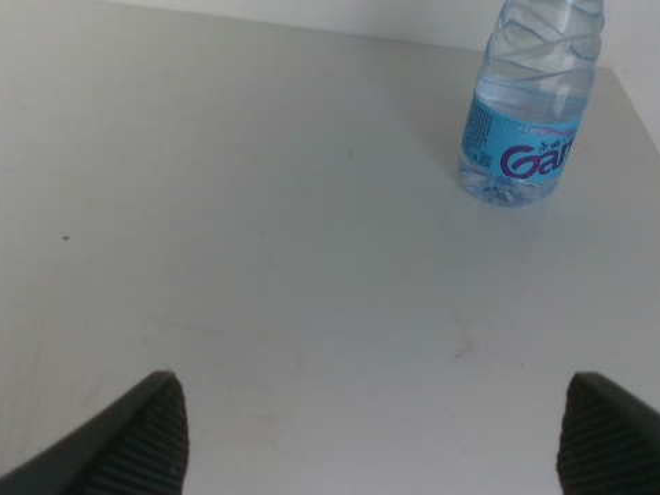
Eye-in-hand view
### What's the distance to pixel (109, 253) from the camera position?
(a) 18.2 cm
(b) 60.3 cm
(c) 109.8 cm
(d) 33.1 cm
(d)

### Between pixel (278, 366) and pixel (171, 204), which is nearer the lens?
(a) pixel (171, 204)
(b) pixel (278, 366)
(b)

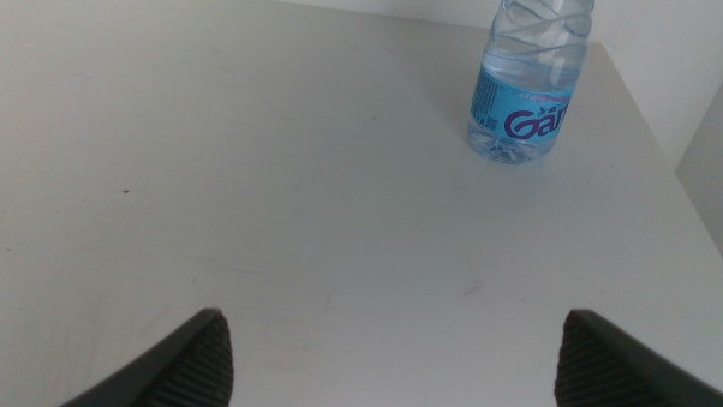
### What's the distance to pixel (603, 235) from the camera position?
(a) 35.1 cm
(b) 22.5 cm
(a)

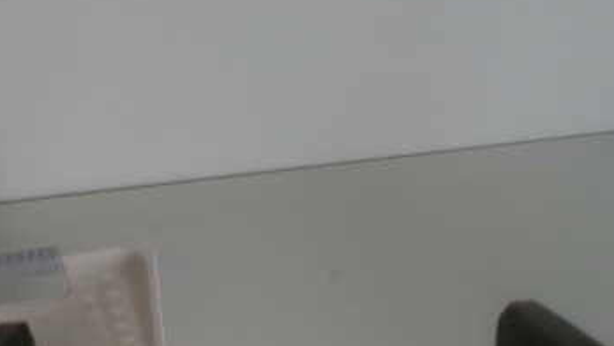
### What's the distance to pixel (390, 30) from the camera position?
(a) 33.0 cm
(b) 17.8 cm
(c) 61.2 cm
(c)

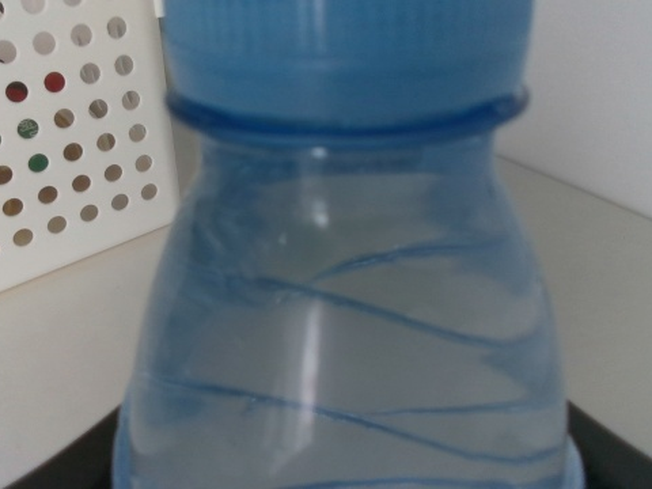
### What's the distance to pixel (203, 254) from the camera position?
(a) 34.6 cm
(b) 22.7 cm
(a)

